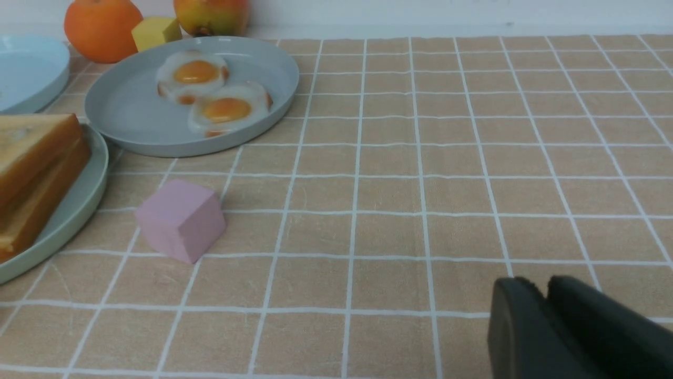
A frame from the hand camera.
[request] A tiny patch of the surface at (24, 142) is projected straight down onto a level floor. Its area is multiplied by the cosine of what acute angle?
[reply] 4°
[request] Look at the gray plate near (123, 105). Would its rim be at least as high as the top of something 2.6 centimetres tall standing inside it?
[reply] No
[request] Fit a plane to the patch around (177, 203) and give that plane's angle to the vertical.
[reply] 89°
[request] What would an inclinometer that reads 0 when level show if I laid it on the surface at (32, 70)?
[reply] 2°
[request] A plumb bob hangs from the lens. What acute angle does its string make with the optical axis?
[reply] 49°
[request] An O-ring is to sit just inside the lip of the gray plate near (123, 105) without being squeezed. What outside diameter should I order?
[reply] 17.5 centimetres
